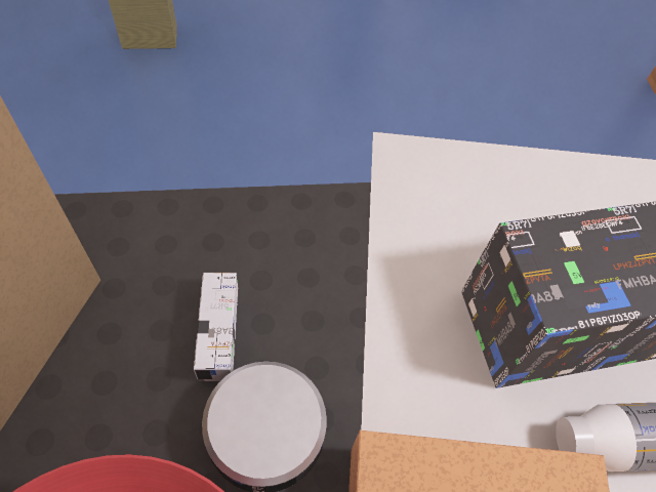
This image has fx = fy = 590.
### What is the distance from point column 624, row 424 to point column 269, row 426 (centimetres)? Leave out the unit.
24.3

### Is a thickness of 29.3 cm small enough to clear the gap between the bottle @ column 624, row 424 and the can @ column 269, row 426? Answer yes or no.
no

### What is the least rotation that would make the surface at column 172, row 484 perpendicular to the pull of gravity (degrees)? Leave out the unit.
58

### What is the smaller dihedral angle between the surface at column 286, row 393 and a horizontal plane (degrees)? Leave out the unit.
0

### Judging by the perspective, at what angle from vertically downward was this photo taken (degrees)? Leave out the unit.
32

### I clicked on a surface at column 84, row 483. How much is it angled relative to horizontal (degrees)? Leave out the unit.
58

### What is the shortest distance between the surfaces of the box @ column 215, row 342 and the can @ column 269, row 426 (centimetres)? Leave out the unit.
0.4

